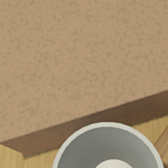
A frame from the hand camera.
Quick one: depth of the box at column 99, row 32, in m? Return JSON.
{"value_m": 0.243}
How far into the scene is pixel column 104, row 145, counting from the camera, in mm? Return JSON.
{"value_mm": 223}
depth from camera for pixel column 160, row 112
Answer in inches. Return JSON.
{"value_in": 10.6}
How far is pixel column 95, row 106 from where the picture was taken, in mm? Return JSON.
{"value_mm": 218}
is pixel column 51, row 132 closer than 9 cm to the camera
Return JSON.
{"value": false}
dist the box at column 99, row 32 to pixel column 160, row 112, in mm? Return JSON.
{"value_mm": 96}
